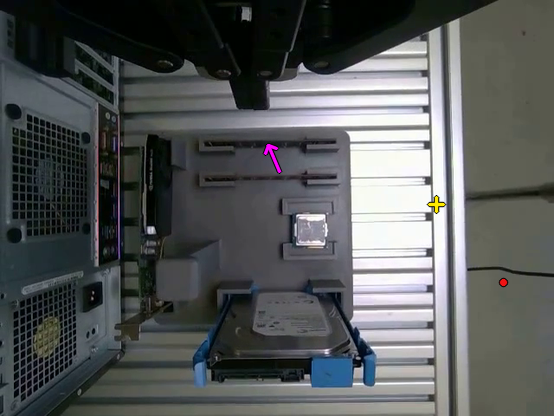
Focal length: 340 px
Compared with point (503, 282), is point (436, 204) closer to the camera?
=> Yes.
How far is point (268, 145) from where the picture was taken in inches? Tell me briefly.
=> 14.4 inches from the camera.
